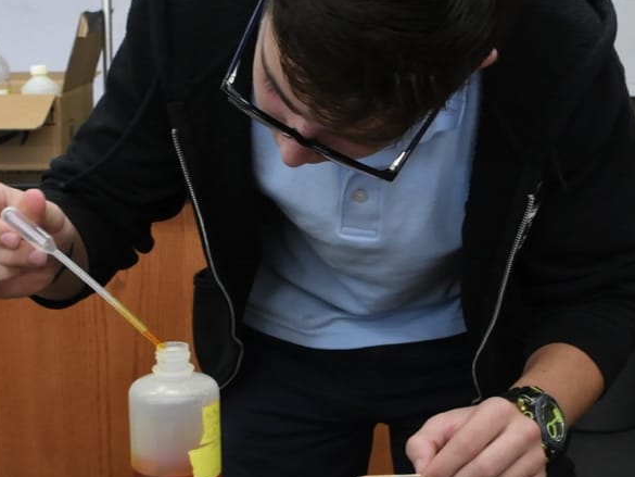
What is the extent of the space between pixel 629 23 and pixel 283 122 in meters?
2.41

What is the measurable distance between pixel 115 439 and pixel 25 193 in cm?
119

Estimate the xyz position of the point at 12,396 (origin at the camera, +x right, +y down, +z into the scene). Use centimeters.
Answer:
(-56, 29, 208)

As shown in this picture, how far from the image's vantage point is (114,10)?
2.84m

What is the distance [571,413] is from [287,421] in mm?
351

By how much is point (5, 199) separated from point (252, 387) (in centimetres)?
41

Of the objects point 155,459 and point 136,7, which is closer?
point 155,459

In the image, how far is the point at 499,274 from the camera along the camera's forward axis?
1.12 metres

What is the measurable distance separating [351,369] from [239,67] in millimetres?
439

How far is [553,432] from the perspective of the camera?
3.28 ft

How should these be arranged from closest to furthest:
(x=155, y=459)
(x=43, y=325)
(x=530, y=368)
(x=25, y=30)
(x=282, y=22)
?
(x=282, y=22) < (x=155, y=459) < (x=530, y=368) < (x=43, y=325) < (x=25, y=30)

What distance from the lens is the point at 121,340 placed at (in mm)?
2068

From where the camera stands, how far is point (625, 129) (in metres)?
1.12

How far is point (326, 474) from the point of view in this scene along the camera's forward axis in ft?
4.24

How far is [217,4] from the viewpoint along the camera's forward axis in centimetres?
109

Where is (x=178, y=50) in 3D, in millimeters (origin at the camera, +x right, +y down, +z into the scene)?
(-136, -185, 1107)

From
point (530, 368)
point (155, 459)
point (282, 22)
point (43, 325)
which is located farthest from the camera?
point (43, 325)

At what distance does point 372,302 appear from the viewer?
3.99ft

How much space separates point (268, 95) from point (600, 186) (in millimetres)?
419

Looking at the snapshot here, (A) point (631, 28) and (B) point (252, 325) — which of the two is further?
(A) point (631, 28)

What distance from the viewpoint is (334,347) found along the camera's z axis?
4.10ft

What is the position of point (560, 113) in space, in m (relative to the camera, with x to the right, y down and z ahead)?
(0.23, -0.12, 1.06)

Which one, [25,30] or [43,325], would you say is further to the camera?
[25,30]
